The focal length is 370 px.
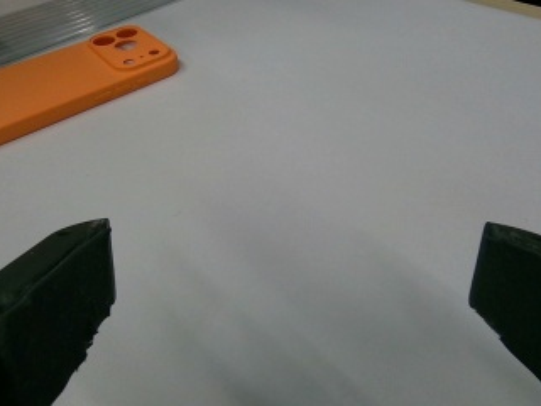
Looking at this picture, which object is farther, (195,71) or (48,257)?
(195,71)

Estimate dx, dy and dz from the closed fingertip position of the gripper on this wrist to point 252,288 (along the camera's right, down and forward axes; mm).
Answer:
(-12, 30, 45)

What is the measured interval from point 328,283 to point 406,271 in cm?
3.5

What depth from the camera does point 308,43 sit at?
0.30m

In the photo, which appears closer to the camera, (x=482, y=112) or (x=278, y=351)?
(x=278, y=351)

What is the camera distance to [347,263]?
16.6 cm

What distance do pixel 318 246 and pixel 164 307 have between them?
7.3 cm

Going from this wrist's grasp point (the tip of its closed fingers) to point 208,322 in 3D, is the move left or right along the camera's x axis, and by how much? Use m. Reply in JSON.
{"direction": "left", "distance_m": 0.029}

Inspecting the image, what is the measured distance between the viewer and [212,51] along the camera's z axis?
294 millimetres

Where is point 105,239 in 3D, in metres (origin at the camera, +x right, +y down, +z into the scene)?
(-0.037, 0.008, 0.081)

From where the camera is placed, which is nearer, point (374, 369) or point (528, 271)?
point (528, 271)

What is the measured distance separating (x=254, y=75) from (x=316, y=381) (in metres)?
0.21

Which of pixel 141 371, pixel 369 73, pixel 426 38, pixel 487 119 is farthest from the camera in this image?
pixel 426 38

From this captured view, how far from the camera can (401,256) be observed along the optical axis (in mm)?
168

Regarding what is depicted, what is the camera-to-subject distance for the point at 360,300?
0.15 m

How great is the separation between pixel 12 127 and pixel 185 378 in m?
0.19

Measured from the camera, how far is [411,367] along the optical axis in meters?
0.14

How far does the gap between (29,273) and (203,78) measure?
230mm

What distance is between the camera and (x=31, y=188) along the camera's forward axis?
19.7 cm

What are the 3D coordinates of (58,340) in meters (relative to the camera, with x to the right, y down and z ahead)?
(-0.039, 0.025, 0.065)

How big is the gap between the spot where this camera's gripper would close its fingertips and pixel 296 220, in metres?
0.07

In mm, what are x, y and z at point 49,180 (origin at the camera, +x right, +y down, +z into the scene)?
(-124, -13, 200)

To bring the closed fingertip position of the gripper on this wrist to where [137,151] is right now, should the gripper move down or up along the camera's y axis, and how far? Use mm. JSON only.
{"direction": "up", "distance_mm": 37}

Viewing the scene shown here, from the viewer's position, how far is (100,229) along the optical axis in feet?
0.26

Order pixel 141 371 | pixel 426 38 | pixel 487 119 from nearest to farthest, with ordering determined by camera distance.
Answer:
pixel 141 371, pixel 487 119, pixel 426 38

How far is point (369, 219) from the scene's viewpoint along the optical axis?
0.18 meters

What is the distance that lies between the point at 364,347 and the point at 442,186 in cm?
10.0
